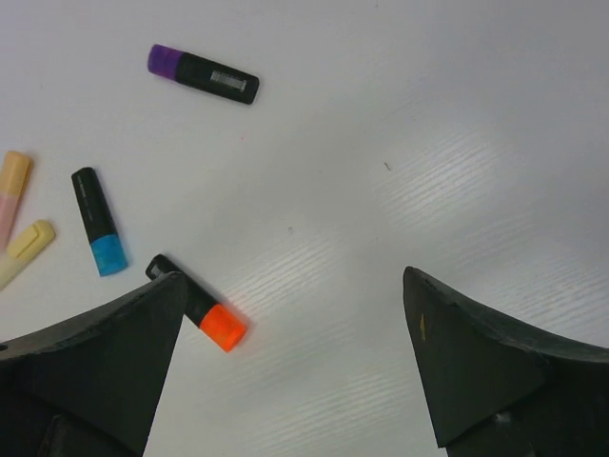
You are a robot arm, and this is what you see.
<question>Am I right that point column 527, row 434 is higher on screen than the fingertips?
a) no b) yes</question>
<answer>a</answer>
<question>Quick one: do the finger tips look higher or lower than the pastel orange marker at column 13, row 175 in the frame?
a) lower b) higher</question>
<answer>a</answer>
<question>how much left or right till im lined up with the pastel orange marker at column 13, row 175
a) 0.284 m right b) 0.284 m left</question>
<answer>b</answer>
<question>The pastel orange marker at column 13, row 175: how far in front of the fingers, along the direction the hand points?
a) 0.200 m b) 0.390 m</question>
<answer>a</answer>
